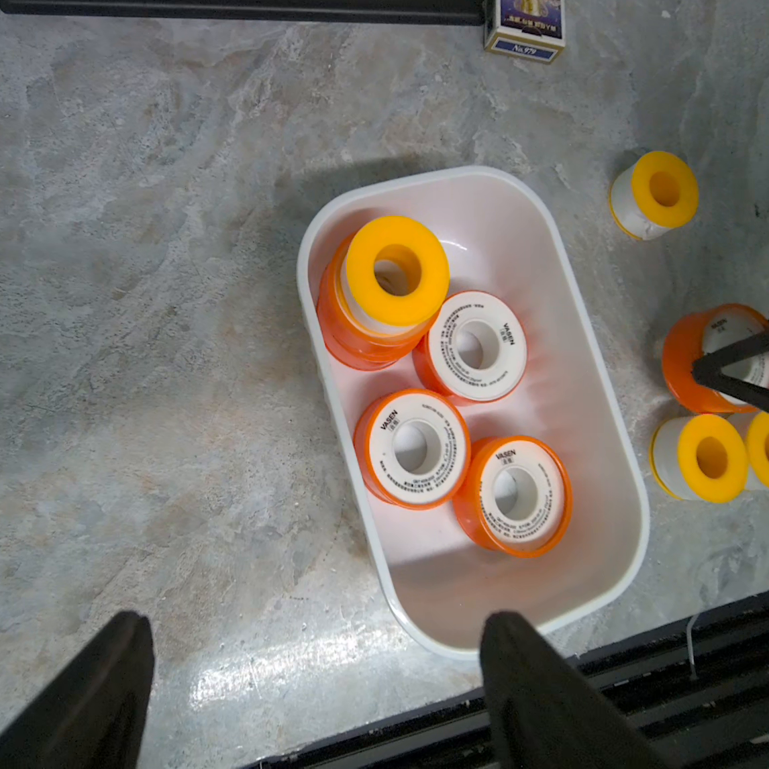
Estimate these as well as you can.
1. How much is the width of the orange plastic spool at (515, 468)? Reply in plain English.
2.8in
2. How far is the orange plastic spool at (515, 468) to the white storage box at (448, 582)? Reply in plain English.
Around 3.2in, point to point.
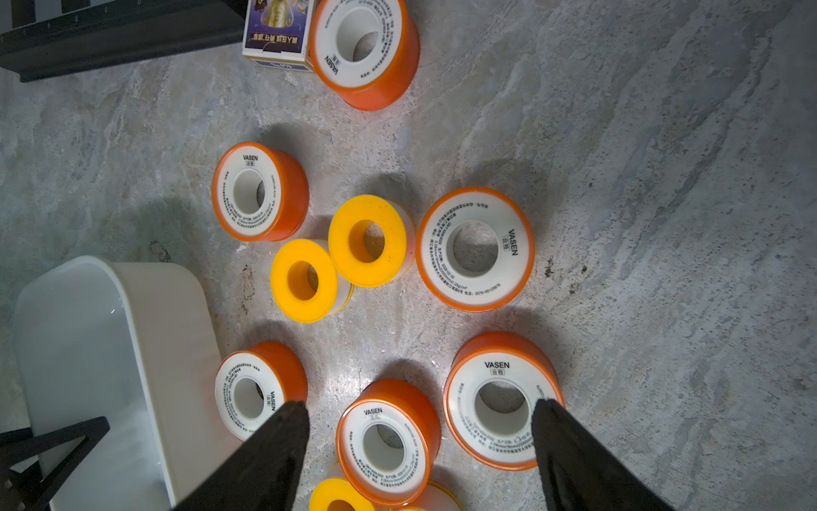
3. How much is the width of the sealing tape at (268, 219)? Reply in plain English.
3.0in
4. How far is the round orange spool at (370, 82) to the yellow roll at (304, 304)? Reply in plain English.
Around 5.7in, point to point.
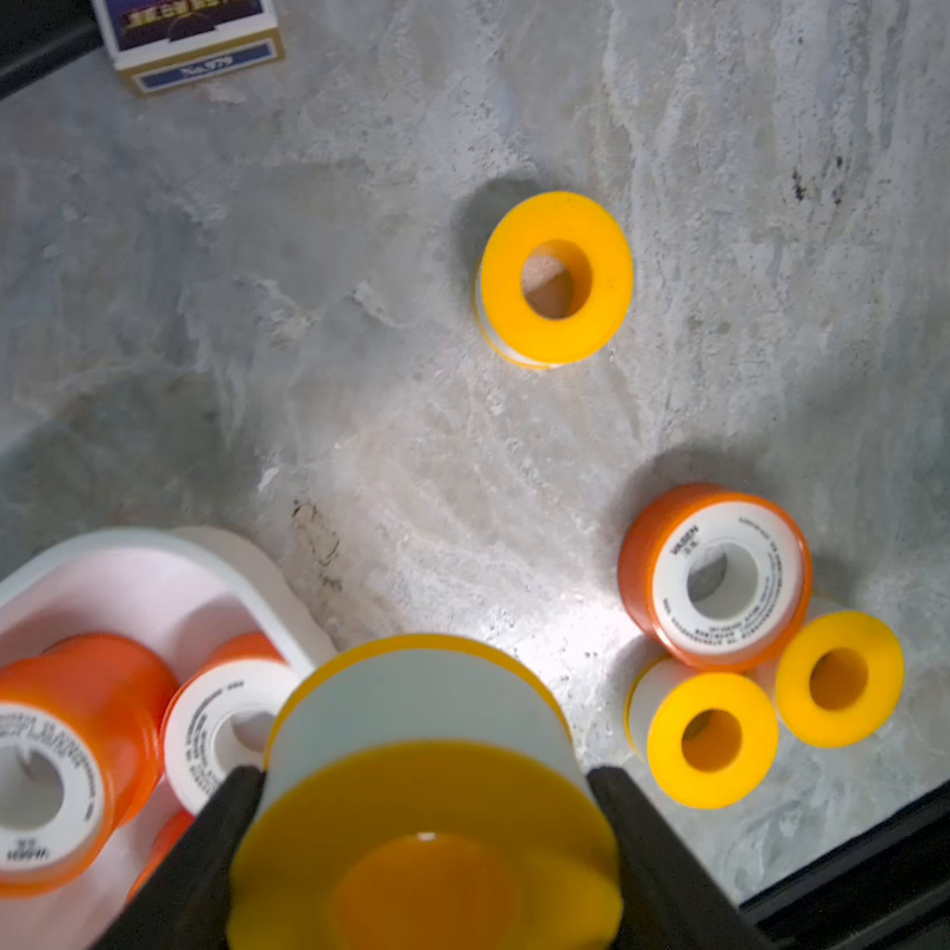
5. How much is the width of the yellow roll at (560, 232)? Reply in plain English.
2.3in
6. How far is the yellow roll at (560, 232) to the white storage box at (185, 588)? Reply in plain English.
Around 8.0in, point to point.
